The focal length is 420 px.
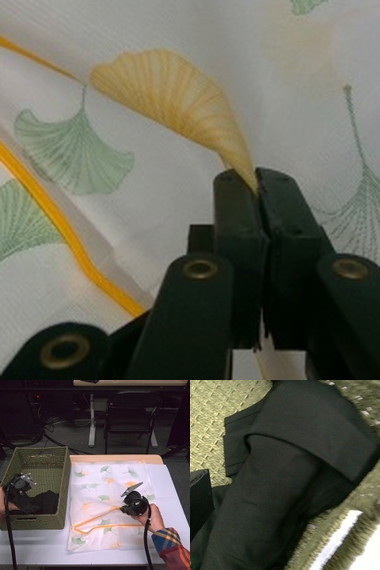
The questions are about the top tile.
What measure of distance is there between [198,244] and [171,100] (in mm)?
87

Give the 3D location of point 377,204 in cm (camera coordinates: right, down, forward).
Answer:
(7.2, 0.6, 15.7)

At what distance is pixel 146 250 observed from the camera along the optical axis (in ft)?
0.53

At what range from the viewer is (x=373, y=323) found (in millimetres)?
59

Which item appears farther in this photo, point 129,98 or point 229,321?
point 129,98

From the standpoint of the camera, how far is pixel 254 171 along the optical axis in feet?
0.41

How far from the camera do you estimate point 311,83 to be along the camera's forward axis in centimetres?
17.0

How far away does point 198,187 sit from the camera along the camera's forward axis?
164 millimetres

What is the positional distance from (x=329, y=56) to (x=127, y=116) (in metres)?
0.09

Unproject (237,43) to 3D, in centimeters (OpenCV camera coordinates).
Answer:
(2.0, -6.3, 17.8)

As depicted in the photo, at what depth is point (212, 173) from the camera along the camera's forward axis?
0.536 ft

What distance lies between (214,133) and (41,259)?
8.2cm

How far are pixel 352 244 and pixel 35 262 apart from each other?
0.12 metres

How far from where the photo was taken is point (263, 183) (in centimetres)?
10.5

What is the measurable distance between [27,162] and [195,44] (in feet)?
0.28

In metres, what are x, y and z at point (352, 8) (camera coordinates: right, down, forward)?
(0.071, -0.080, 0.176)

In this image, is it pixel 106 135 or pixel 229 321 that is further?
pixel 106 135

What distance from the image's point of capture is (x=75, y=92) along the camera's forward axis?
0.587 feet

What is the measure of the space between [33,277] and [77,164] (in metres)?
0.05

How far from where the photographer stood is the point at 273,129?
0.17 m
